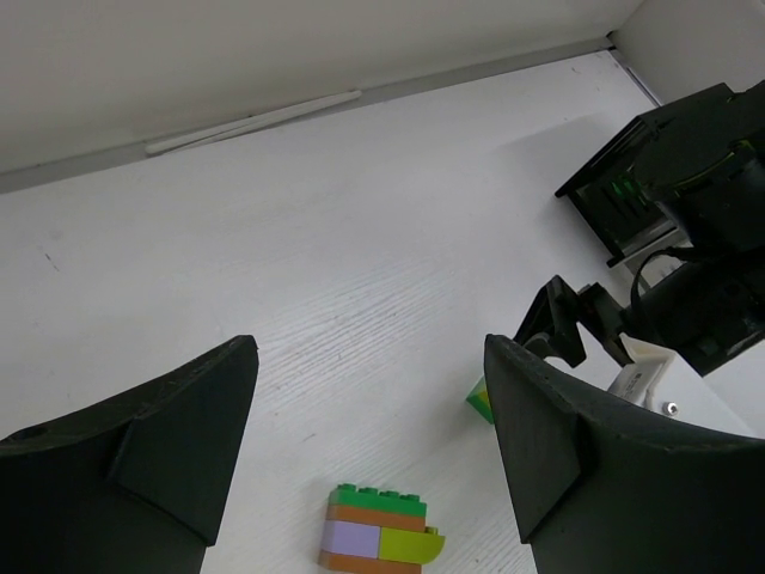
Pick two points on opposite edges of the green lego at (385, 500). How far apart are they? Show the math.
True span ~ 6.8 cm
Opposite edges: (331, 492), (426, 506)
Span in pixels = sqrt((426 - 331)**2 + (506 - 492)**2) = 96 px
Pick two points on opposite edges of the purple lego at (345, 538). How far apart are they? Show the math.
True span ~ 3.8 cm
Opposite edges: (323, 535), (378, 543)
Span in pixels = sqrt((378 - 323)**2 + (543 - 535)**2) = 56 px
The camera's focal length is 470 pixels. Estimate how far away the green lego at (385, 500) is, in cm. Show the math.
Depth = focal length * true span / span in pixels = 470 * 6.8 / 96 = 33.3 cm
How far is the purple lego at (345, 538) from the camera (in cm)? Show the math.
Depth = focal length * true span / span in pixels = 470 * 3.8 / 56 = 31.9 cm
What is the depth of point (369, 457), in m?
0.360
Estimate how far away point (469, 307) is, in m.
0.447
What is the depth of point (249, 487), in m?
0.325
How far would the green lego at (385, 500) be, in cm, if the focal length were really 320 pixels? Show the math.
Depth = focal length * true span / span in pixels = 320 * 6.8 / 96 = 22.7 cm
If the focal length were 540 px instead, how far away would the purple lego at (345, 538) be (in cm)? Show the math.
Depth = focal length * true span / span in pixels = 540 * 3.8 / 56 = 36.6 cm
